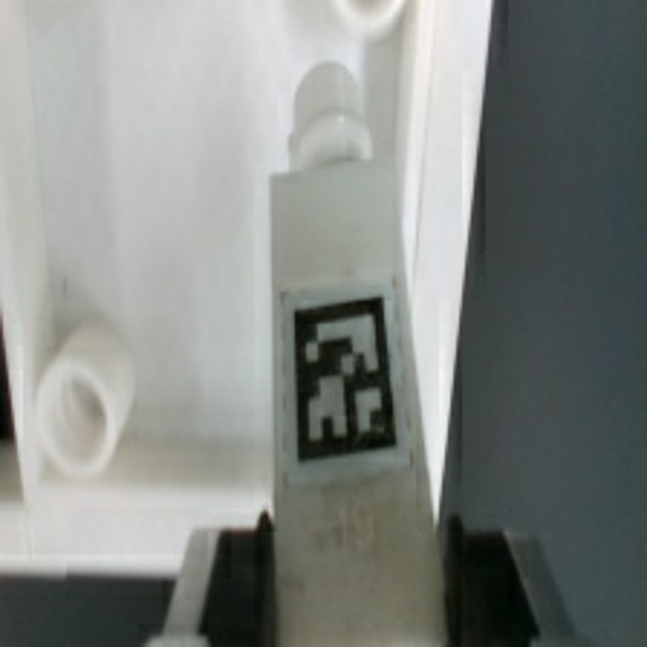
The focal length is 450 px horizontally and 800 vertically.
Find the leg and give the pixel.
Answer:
(348, 348)

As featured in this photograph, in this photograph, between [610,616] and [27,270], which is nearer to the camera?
[27,270]

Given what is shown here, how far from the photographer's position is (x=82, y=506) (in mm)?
206

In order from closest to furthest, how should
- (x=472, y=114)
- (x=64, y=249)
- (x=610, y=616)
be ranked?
(x=472, y=114) → (x=64, y=249) → (x=610, y=616)

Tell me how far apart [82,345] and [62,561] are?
0.06m

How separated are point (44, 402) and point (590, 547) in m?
0.28

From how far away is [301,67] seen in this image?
0.647 feet

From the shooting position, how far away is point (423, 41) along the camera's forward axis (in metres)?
0.17

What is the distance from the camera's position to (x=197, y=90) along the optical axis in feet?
0.64

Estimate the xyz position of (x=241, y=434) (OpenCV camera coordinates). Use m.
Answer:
(-0.044, 0.033, 0.231)

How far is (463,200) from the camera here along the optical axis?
0.605ft

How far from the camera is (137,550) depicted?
21.1 cm

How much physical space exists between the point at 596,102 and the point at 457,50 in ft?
0.27

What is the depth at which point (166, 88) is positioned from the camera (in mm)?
195

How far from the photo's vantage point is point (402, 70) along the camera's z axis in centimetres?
19.6

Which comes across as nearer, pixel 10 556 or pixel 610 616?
pixel 10 556

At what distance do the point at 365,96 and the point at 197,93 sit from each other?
0.07 m

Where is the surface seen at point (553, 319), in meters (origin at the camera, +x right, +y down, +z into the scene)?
(0.113, 0.000, 0.231)

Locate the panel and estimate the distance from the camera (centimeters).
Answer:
(116, 232), 20.5 centimeters
